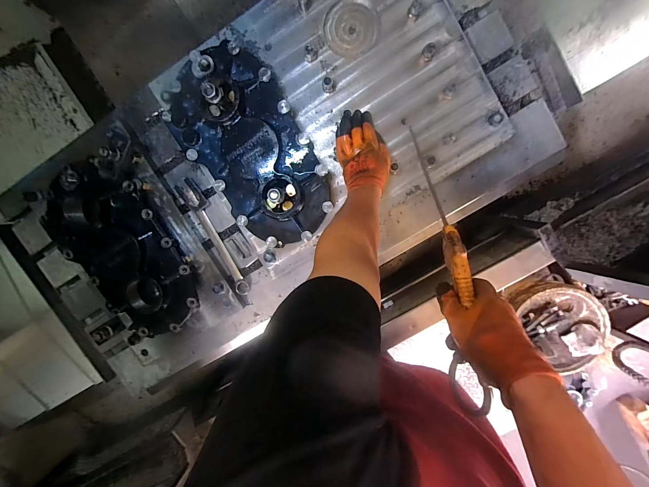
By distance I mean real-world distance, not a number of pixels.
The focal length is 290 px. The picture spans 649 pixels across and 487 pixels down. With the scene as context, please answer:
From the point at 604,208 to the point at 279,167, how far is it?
768 millimetres

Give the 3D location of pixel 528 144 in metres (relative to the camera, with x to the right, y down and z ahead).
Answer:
(0.441, -0.214, 0.628)

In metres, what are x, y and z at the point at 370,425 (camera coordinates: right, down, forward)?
(0.026, 0.106, 0.168)

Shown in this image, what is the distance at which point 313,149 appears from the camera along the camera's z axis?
0.613 metres

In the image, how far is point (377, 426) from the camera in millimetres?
172

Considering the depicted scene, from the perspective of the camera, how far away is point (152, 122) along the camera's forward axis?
0.655 meters

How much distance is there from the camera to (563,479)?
9.94 inches

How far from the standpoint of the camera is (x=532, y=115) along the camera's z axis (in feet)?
2.032

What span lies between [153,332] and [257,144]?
0.491 m

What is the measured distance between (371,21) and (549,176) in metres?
0.917

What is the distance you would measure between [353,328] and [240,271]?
1.630 feet

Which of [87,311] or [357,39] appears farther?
[87,311]

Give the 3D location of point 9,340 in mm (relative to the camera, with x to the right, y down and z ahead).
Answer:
(-1091, 336, 1004)

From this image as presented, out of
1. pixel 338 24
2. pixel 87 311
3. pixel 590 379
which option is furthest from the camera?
pixel 590 379

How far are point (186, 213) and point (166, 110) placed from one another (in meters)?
0.215

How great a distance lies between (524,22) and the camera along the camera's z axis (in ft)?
2.254

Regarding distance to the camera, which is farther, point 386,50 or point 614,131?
point 614,131

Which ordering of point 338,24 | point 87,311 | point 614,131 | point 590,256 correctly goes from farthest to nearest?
point 614,131, point 87,311, point 590,256, point 338,24

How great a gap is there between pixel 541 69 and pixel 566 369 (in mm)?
952

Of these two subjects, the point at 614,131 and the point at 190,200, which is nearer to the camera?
the point at 190,200

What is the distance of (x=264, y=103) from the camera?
0.573 m

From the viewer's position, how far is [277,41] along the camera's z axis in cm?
59.6

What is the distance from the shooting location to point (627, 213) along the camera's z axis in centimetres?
68.6
